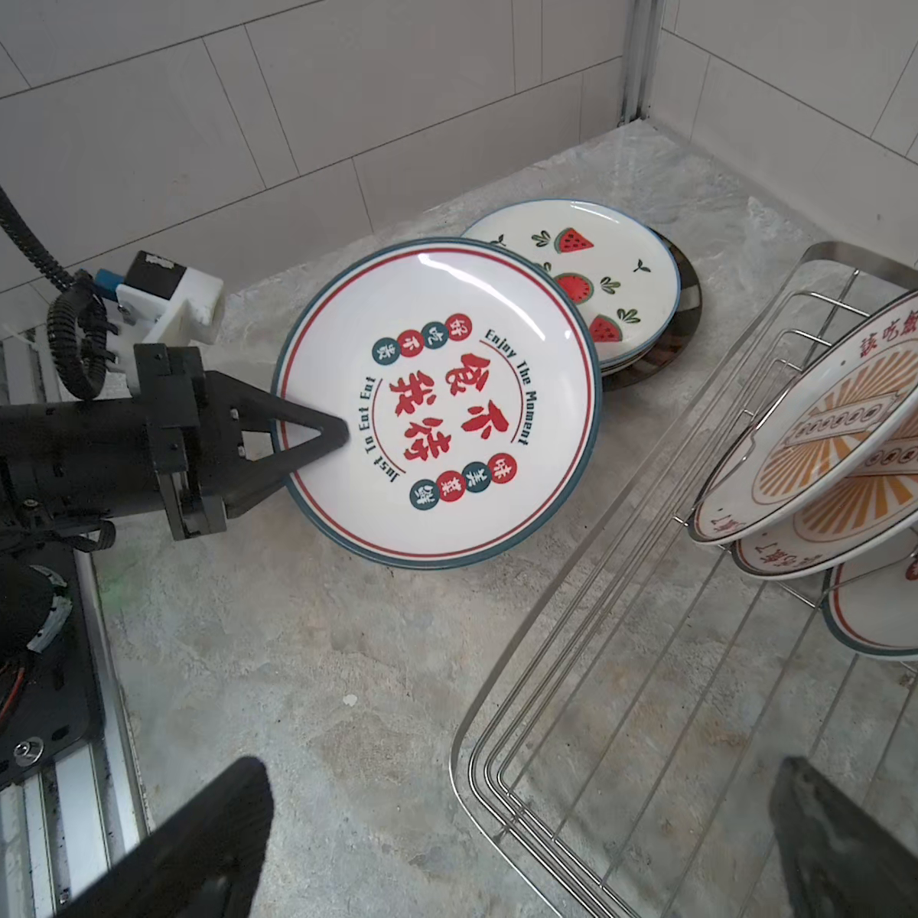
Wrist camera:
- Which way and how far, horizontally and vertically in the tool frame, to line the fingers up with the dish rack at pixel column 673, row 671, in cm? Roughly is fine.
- right by 11 cm, then down by 16 cm
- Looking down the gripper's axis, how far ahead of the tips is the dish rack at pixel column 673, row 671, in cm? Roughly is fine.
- 18 cm
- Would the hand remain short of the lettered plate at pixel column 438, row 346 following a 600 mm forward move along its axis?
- no
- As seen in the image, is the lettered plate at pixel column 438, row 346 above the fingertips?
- yes
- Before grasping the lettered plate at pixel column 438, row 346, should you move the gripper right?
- no
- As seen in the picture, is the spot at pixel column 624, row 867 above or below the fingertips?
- below
